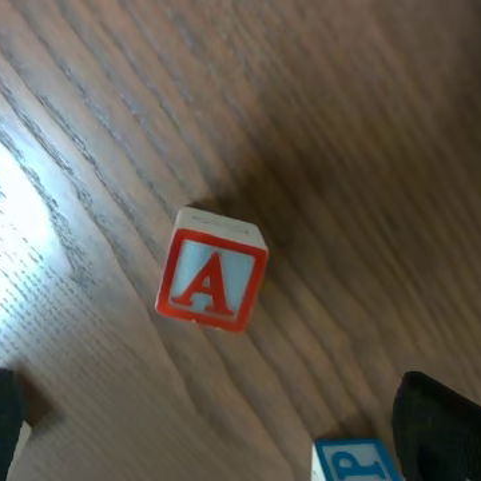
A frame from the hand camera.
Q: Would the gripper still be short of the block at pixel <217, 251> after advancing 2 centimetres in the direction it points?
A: Yes.
